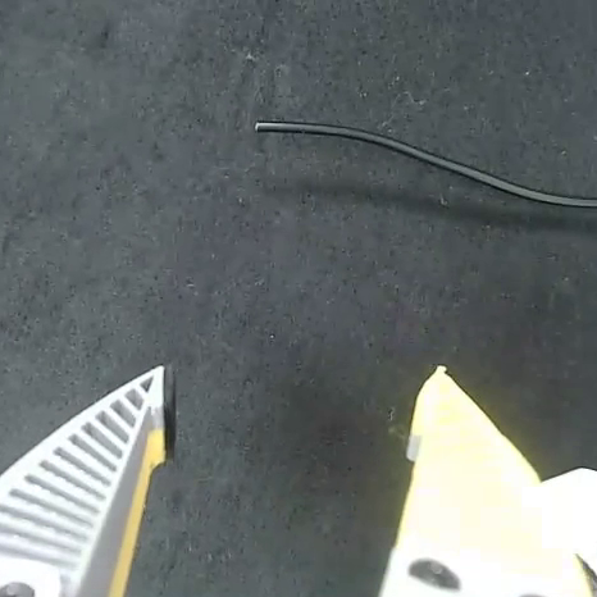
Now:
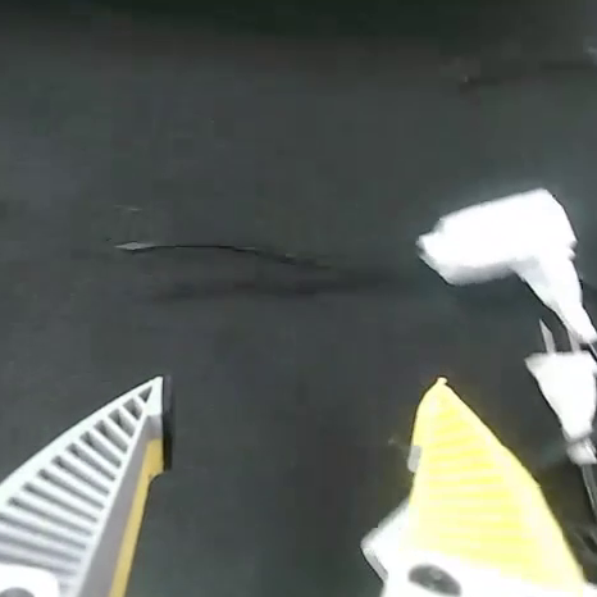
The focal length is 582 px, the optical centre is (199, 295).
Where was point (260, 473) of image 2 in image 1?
[361, 426]
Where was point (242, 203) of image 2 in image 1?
[409, 80]
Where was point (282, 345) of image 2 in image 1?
[420, 280]
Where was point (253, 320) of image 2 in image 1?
[390, 242]
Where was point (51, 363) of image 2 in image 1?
[139, 250]
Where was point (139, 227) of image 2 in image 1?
[269, 90]
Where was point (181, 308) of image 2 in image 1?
[304, 210]
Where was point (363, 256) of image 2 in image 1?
[548, 183]
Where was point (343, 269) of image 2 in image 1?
[520, 196]
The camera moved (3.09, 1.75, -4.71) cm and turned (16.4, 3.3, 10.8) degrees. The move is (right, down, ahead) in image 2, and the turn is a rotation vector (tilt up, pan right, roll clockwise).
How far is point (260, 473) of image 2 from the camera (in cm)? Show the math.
Match in image 1: (361, 426)
Lens distortion: small
Corrected for the turn = (361, 426) rotated by (-16.4, -3.3, -10.8) degrees = (381, 579)
Shift in x = 381 − 260 = 121 px
Pixels from centre = 381 − 199 = 182 px
Depth = (focal length × move right − pixels from centre × move ahead) / shift = (582 × 3.09 − 182 × (-4.71)) / 121 = (1798.38 − (-857.22)) / 121 = 2655.6 / 121 = 21.9 cm
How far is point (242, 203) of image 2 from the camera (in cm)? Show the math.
Match in image 1: (409, 80)
Lens distortion: small
Corrected for the turn = (409, 80) rotated by (-16.4, -3.3, -10.8) degrees = (334, 228)
Shift in x = 334 − 242 = 92 px
Pixels from centre = 334 − 199 = 135 px
Depth = (focal length × move right − pixels from centre × move ahead) / shift = (582 × 3.09 − 135 × (-4.71)) / 92 = (1798.38 − (-635.85)) / 92 = 2434.23 / 92 = 26.5 cm
